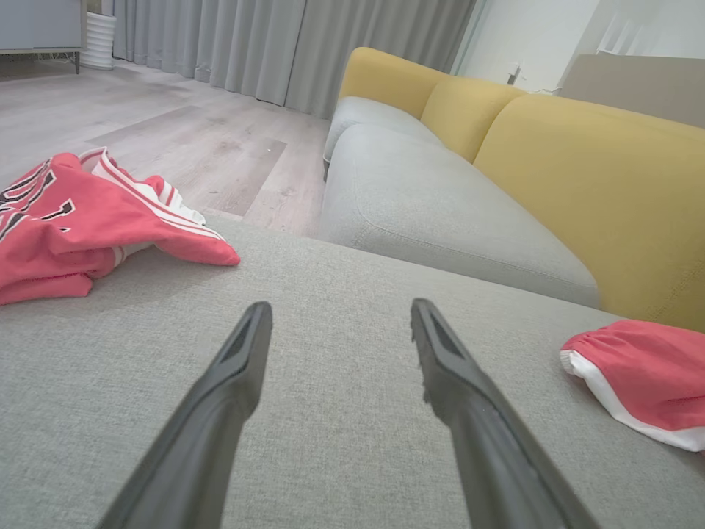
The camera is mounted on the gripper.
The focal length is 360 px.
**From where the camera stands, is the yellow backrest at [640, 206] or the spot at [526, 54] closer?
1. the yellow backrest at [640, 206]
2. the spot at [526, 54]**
1

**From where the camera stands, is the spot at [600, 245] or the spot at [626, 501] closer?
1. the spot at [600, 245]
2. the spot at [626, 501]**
2

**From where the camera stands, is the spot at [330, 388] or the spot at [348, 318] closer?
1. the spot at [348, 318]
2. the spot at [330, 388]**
2

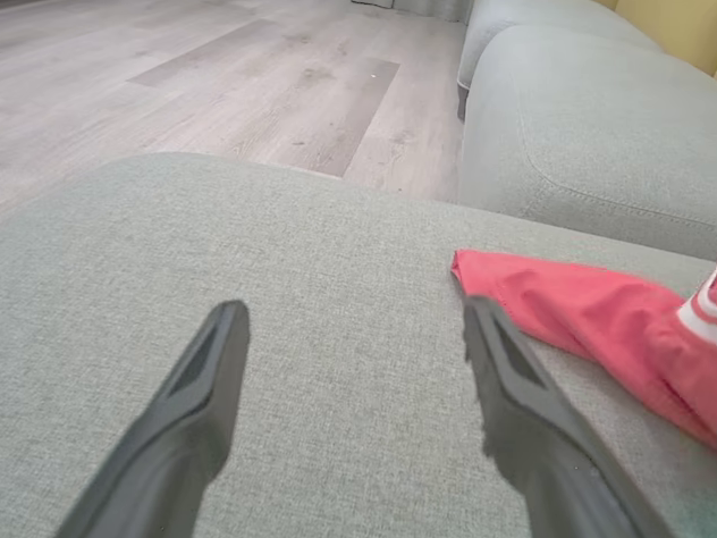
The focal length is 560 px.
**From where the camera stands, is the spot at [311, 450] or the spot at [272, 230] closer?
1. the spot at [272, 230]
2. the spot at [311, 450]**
2

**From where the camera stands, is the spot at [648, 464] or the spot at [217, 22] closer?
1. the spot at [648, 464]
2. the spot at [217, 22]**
1

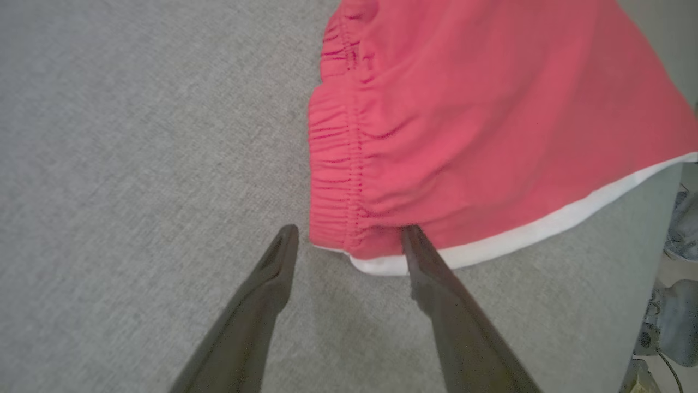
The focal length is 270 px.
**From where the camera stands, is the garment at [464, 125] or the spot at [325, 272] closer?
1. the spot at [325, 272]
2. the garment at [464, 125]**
2

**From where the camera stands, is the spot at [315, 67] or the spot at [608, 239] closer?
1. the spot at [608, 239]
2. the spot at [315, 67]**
2

